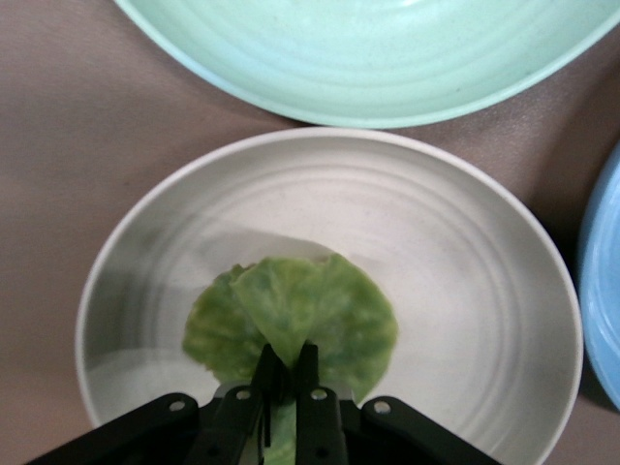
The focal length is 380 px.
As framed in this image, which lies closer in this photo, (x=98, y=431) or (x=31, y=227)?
(x=98, y=431)

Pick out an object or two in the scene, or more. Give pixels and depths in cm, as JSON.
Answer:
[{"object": "beige plate", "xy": [483, 292], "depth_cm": 15.5}, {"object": "lettuce", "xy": [291, 325], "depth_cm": 14.4}]

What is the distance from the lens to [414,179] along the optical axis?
0.139 meters

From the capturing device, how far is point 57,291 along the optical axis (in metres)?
0.167

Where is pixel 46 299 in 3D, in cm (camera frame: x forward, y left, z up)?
(16.9, 12.1, -2.9)

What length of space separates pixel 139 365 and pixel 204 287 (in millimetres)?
47

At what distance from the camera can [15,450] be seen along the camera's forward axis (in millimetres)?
194

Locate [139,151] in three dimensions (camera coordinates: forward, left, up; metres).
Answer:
(0.149, 0.069, 0.034)

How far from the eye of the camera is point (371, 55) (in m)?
0.129

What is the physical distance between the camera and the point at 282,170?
14.0 cm

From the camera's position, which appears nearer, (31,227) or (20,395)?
(31,227)

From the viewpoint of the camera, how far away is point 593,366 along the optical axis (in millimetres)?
144

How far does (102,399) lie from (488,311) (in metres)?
0.165

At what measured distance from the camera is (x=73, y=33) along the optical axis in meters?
0.137

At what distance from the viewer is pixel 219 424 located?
9.6 cm

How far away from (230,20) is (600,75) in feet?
0.440

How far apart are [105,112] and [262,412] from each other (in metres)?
0.125

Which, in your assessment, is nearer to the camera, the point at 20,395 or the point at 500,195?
the point at 500,195
